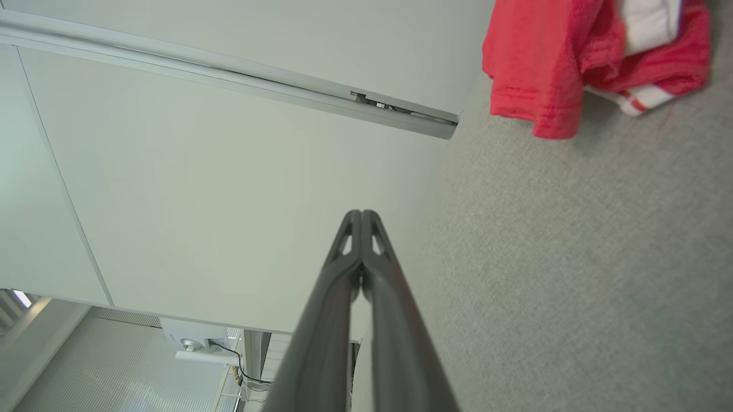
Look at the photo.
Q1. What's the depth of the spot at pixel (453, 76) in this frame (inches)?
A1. 24.5 in.

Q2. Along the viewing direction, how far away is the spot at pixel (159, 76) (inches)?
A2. 25.3 in.

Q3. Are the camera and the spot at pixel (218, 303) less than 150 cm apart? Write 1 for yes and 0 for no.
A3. 1

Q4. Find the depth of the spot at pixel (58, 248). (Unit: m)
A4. 0.991 m.

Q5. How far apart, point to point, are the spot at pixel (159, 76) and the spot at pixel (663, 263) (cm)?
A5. 86.8 cm.

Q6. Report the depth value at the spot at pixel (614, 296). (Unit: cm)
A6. 13.6 cm.

